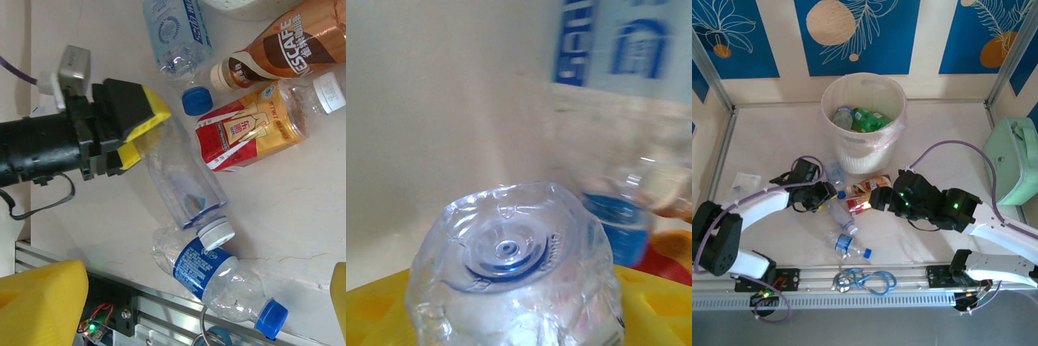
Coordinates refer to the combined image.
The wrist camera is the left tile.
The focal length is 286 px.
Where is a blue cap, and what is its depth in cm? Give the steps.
Pixel: (271, 319)
Edge pixels: (262, 332), (281, 304)
Span in pixels = sqrt((281 - 262)^2 + (332 - 304)^2) = 34 px
Real span ≈ 2.9 cm
Depth = focal length * real span / span in pixels = 286 * 2.9 / 34 = 24.4 cm
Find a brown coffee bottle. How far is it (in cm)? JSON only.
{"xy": [308, 40], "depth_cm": 21.6}
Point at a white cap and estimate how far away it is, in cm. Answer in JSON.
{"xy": [216, 234], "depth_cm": 27.0}
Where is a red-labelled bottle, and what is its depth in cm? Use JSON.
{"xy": [254, 134], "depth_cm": 24.3}
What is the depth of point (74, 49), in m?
0.297
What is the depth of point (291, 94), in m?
0.229
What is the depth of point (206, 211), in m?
0.280
